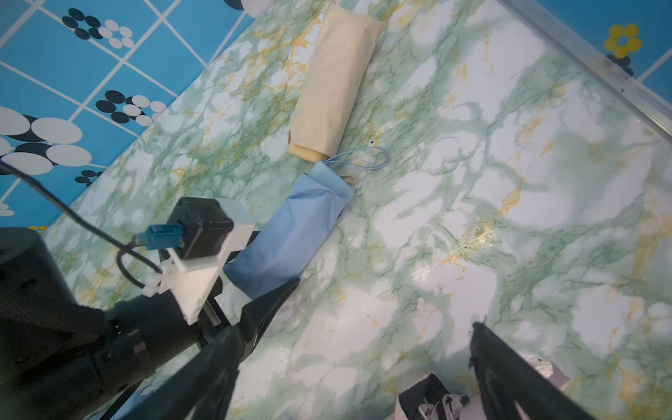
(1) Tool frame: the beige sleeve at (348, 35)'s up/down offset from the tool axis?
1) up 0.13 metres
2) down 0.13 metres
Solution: 1)
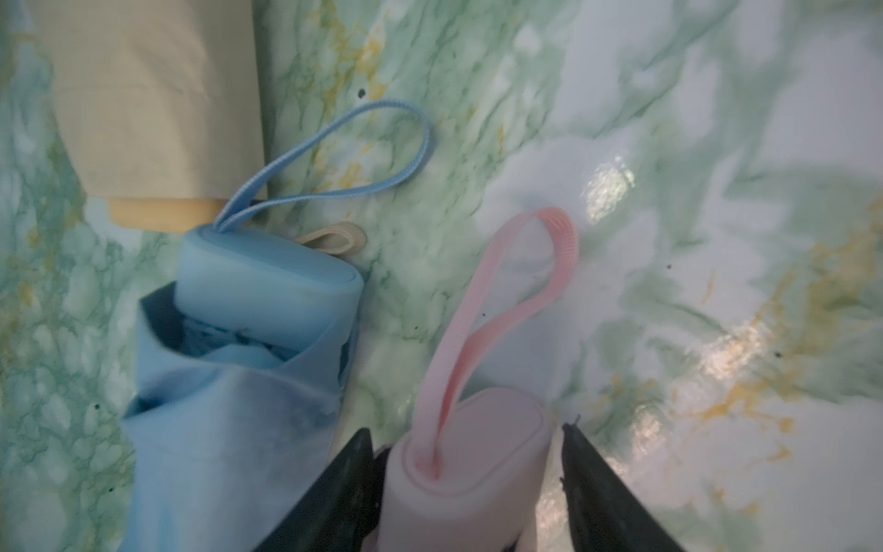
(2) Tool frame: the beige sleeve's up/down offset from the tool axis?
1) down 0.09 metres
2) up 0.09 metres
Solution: 2)
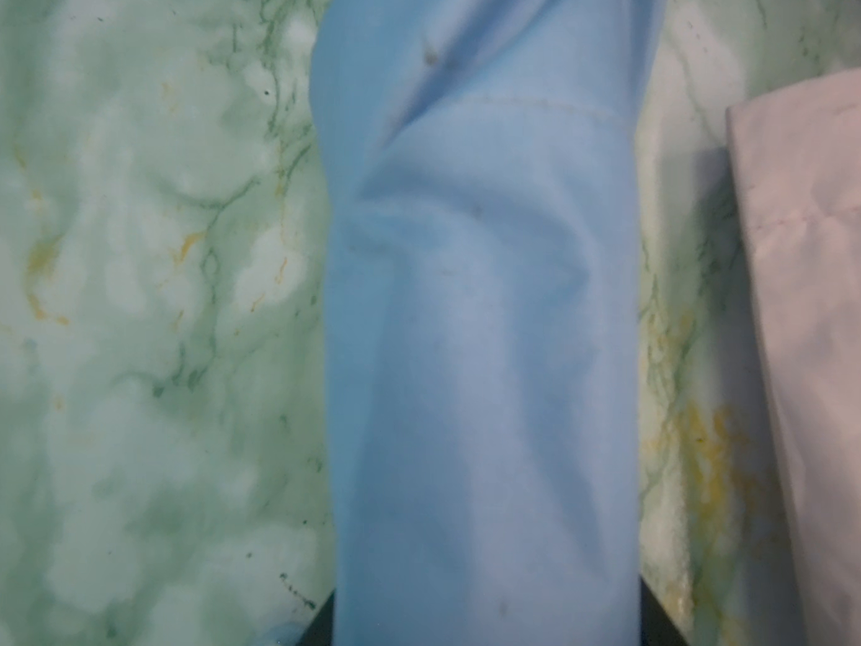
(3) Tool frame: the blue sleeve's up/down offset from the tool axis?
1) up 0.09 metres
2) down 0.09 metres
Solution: 1)
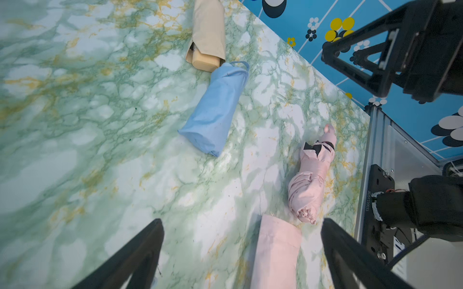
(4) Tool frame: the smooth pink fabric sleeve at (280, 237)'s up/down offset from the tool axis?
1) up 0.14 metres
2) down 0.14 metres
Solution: 2)
